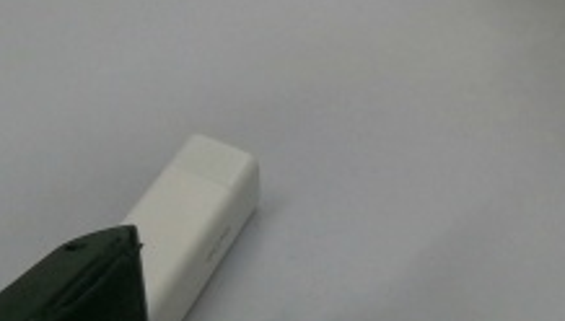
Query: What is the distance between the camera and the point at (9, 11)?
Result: 20.7 cm or so.
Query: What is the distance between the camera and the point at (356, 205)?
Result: 15.8 cm or so.
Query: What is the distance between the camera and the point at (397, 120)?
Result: 17.9 cm or so.
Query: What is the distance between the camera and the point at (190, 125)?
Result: 17.6 cm or so.
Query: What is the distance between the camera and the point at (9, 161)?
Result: 16.7 cm or so.
